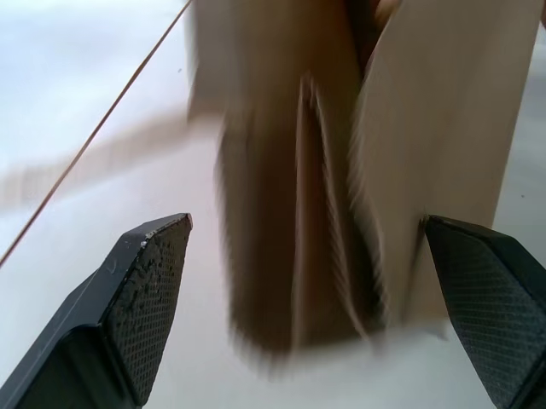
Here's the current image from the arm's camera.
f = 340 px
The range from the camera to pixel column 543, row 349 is 6 cm.
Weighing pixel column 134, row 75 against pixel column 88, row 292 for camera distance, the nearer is pixel column 88, row 292.
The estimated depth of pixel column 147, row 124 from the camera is 22 cm.
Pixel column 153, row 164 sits 20 cm from the camera.
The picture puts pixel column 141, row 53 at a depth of 26 cm.
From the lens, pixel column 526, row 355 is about 6 cm away.
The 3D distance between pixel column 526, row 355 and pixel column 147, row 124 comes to 22 cm.
